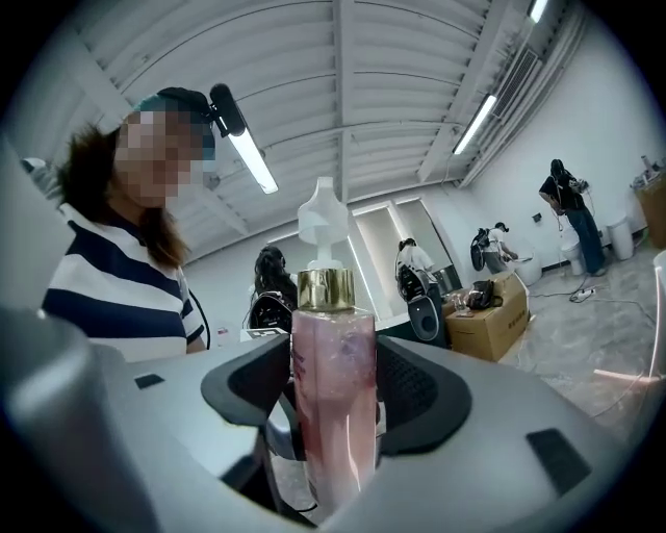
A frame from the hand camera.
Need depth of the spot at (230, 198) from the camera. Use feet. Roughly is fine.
7 feet or so.
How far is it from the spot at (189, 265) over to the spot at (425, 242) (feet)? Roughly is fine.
About 16 feet.
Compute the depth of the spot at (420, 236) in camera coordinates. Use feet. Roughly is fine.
Approximately 10 feet.
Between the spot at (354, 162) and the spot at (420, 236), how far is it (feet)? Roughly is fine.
Straight line: 6 feet.
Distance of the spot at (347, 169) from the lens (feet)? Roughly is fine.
About 7 feet.
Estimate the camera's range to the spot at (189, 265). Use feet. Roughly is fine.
Roughly 9 feet.
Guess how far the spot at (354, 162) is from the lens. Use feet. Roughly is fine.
Looks like 7 feet.
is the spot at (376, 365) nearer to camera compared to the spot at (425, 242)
Yes.
